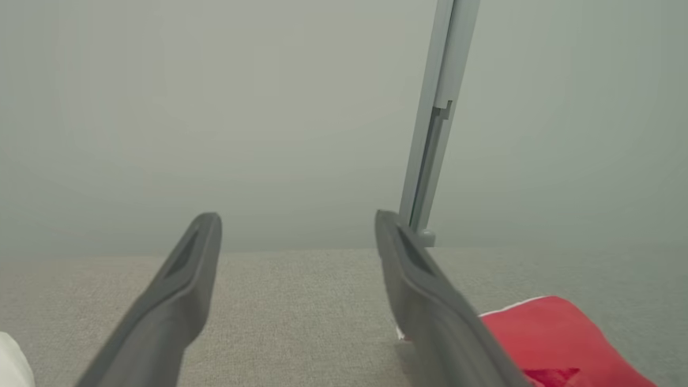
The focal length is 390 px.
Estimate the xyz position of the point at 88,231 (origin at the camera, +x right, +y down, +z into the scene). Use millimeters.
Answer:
(-436, 66, 617)

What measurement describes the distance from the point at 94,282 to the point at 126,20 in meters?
0.38

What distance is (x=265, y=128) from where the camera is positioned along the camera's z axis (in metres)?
0.64

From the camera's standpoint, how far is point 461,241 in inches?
33.57

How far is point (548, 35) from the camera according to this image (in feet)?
2.34

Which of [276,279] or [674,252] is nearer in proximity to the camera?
[276,279]

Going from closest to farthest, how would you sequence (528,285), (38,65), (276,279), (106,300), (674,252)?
(106,300)
(276,279)
(528,285)
(38,65)
(674,252)

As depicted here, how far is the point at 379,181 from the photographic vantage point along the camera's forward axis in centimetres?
74.2

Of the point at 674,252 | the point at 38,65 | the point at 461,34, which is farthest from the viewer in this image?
the point at 461,34

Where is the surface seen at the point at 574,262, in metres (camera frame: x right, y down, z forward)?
(0.275, 0.083, 0.488)

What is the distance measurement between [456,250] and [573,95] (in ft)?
1.58

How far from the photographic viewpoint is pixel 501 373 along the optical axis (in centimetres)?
6.4

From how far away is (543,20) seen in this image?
2.300 ft

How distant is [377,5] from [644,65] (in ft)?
1.81

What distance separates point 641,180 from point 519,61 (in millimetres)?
439

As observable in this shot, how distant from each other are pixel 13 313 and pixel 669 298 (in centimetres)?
63.1

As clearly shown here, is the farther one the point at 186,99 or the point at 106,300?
the point at 186,99

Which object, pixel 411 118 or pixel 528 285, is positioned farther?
pixel 411 118

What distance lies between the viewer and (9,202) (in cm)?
56.1

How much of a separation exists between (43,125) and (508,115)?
31.19 inches

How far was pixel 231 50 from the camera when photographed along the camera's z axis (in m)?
0.58

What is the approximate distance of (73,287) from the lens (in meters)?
0.34

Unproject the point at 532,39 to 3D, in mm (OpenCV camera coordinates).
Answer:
(329, -269, 710)
